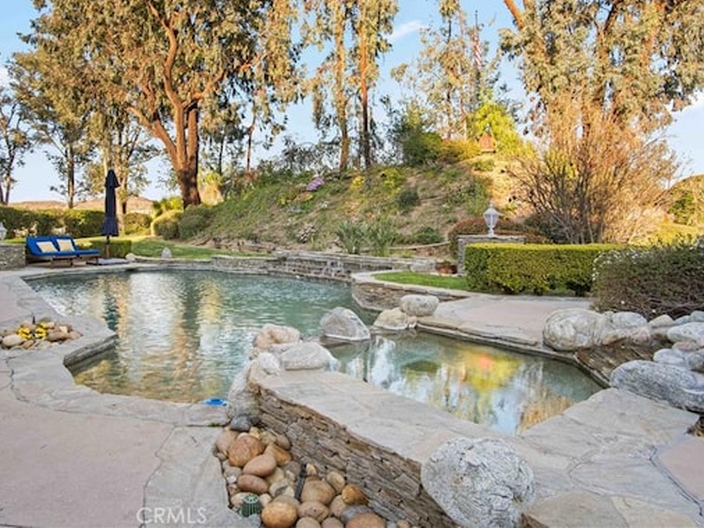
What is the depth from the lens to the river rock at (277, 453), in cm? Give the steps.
Edge pixels: (267, 444), (288, 463)
Actual size across the line of sight ≈ 16.1 cm
Size in pixels = √((288 - 267)² + (463 - 444)²) = 28 px
Focal length ≈ 490 px
Distance = focal length · actual size / size in pixels = 490 · 16.1 / 28 = 281.8 cm
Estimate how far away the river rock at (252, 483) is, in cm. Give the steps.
Edge pixels: (236, 480), (268, 487)
Actual size across the line of sight ≈ 16.8 cm
Size in pixels = √((268 - 236)² + (487 - 480)²) = 33 px
Distance = focal length · actual size / size in pixels = 490 · 16.8 / 33 = 249.5 cm
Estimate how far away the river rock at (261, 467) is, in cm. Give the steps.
Edge pixels: (243, 473), (276, 461)
Actual size across the line of sight ≈ 18.9 cm
Size in pixels = √((276 - 243)² + (473 - 461)²) = 35 px
Distance = focal length · actual size / size in pixels = 490 · 18.9 / 35 = 264.6 cm
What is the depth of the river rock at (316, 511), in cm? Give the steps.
Edge pixels: (299, 507), (329, 513)
Actual size across the line of sight ≈ 14.6 cm
Size in pixels = √((329 - 299)² + (513 - 507)²) = 31 px
Distance = focal length · actual size / size in pixels = 490 · 14.6 / 31 = 230.8 cm
